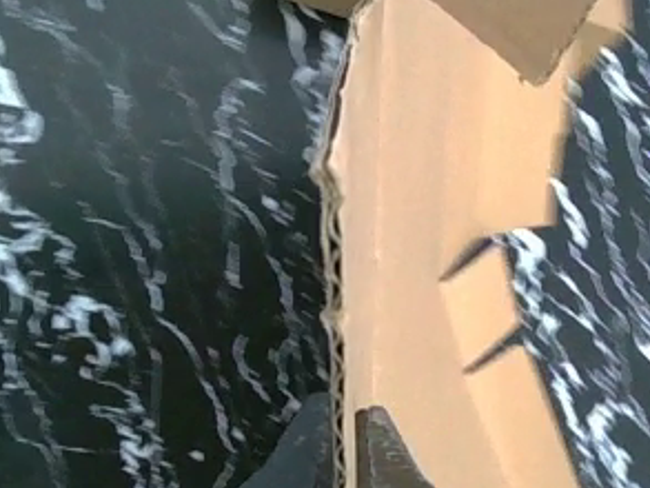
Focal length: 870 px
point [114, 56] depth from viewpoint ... 533 millimetres
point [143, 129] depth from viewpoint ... 525 millimetres
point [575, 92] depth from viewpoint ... 689 millimetres
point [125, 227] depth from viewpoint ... 503 millimetres
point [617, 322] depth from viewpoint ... 635 millimetres
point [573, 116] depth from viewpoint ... 679 millimetres
